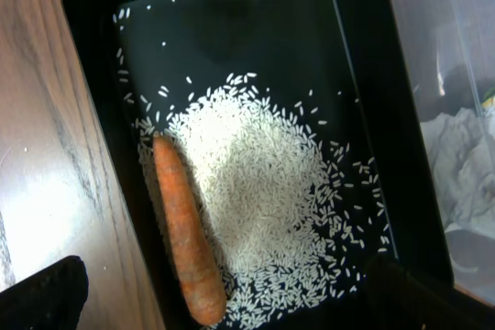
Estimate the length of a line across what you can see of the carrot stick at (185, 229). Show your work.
Physical span ≈ 2.1 cm
Opposite edges: (169, 235), (200, 225)
Span in pixels = √((200 - 169)² + (235 - 225)²) = 33 px
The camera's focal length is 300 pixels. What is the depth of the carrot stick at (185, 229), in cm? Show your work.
Distance = focal length × physical span / span in pixels = 300 × 2.1 / 33 = 19.1 cm
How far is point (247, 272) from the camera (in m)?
0.218
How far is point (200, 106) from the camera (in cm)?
20.7
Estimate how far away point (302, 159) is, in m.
0.217
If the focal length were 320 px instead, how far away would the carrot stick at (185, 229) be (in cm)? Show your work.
Distance = focal length × physical span / span in pixels = 320 × 2.1 / 33 = 20.4 cm
